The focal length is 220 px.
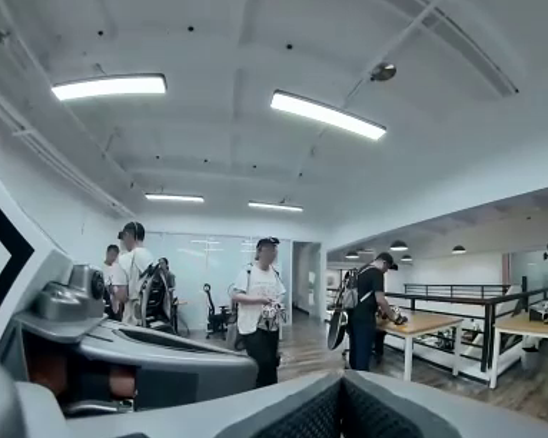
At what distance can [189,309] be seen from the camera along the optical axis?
4964mm

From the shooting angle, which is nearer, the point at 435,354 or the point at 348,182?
the point at 435,354

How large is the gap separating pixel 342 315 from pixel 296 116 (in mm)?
2844

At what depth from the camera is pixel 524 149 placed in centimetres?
126.2

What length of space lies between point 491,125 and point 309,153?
2971 millimetres

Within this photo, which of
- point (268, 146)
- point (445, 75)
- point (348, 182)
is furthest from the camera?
point (348, 182)

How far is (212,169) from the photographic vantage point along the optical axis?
4798mm

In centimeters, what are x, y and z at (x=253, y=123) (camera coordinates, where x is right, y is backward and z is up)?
(-35.8, -350.9, 149.6)

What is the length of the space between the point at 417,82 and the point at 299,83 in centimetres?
142.0

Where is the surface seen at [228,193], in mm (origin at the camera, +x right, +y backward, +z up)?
(-1149, -5725, 632)

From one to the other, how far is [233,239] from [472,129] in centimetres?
526.6

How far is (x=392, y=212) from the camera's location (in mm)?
3330

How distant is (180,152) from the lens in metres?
4.374

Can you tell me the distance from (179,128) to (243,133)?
1.075 m

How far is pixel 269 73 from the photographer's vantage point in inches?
100.86

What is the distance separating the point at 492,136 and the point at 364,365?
118.32 inches

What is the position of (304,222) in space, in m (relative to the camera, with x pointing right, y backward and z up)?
(0.793, -5.871, -0.086)

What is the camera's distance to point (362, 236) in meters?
4.190

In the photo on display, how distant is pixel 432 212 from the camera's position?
2.461 meters

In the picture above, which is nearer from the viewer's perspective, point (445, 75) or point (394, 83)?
point (445, 75)

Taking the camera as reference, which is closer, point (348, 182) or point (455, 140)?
point (455, 140)

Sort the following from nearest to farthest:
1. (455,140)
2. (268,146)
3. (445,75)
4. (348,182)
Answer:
1. (445,75)
2. (455,140)
3. (268,146)
4. (348,182)

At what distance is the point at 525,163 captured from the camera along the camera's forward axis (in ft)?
4.071
